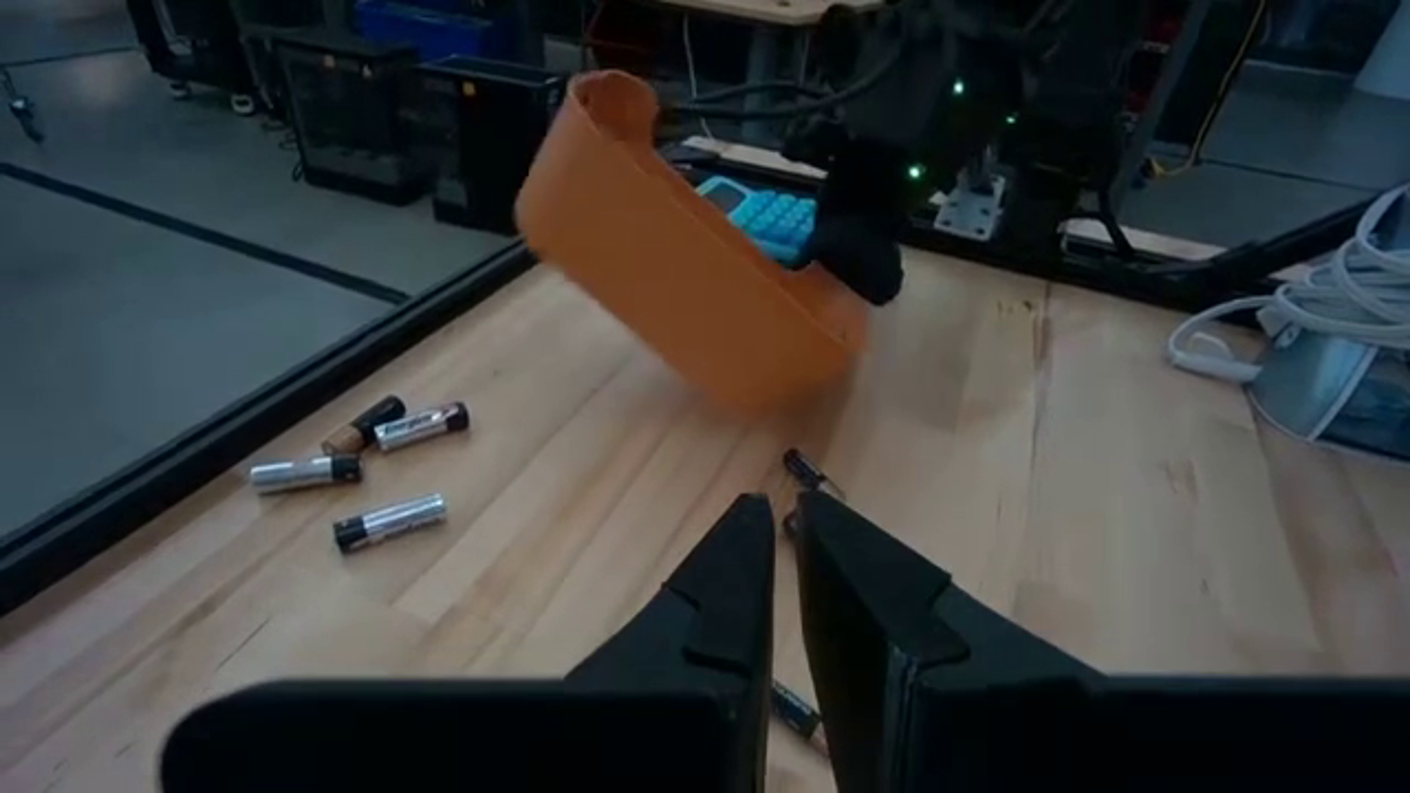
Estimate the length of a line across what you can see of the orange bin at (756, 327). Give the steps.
Actual size ≈ 19.7 cm
Edge pixels: (551, 128), (814, 391)
Size in the image = sqrt((814 - 551)^2 + (391 - 128)^2) = 372 px
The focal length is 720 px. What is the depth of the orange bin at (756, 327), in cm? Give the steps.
Distance from the camera = focal length * actual size / size in the image = 720 * 19.7 / 372 = 38.1 cm
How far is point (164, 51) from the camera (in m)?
3.36
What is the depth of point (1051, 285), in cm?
61.7
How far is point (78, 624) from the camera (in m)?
0.29
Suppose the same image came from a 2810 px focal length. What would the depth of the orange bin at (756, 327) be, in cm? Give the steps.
Distance from the camera = focal length * actual size / size in the image = 2810 * 19.7 / 372 = 148.8 cm
